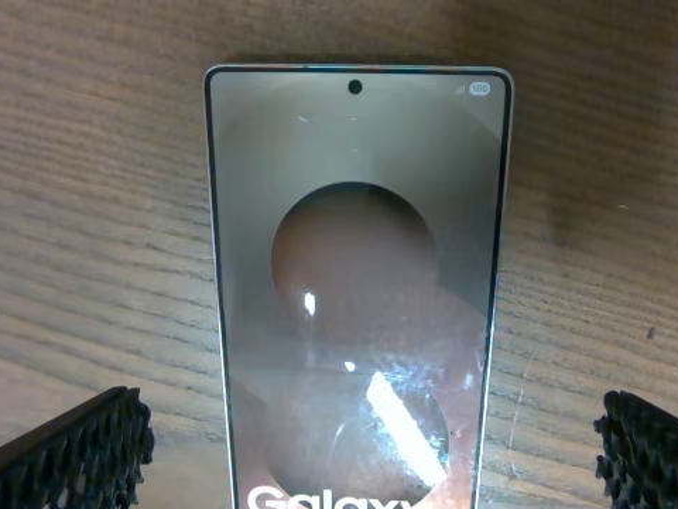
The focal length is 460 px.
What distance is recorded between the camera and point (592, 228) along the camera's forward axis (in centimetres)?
12.2

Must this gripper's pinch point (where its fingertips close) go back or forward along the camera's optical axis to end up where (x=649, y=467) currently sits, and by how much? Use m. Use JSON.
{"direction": "back", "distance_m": 0.019}

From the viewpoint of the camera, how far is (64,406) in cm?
15.5

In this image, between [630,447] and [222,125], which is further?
[222,125]

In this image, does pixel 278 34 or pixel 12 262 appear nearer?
pixel 278 34

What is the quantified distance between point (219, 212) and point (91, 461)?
0.208ft

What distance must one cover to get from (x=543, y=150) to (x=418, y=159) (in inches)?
1.39

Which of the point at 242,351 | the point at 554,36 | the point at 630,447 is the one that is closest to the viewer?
the point at 630,447

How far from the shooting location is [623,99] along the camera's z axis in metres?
0.11

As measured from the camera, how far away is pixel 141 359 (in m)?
0.15

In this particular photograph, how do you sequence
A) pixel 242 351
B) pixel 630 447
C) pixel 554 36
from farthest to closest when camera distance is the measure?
pixel 242 351 > pixel 554 36 > pixel 630 447

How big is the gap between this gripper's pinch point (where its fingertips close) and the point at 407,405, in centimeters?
4.0

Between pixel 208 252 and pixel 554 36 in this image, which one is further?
pixel 208 252

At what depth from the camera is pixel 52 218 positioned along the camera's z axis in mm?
139

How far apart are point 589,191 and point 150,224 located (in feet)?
0.41

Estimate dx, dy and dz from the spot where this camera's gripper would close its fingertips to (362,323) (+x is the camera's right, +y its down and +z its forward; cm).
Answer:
(-0.2, -1.5, 3.3)

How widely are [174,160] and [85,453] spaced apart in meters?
0.08

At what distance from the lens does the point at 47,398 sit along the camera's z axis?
155 mm

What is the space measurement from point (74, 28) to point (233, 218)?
6.4 centimetres

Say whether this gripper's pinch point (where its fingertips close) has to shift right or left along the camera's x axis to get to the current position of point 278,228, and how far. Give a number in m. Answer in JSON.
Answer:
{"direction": "left", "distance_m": 0.024}

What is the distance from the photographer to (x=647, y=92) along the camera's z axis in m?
0.11

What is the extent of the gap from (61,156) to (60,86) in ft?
0.06

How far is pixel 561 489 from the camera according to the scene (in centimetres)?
14.3

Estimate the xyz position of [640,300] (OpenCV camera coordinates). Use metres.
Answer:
(0.088, 0.013, 0.125)

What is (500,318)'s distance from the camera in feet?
0.43

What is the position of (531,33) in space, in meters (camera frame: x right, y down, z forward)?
(0.049, -0.056, 0.112)

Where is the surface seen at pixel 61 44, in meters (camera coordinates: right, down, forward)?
(-0.072, -0.055, 0.127)
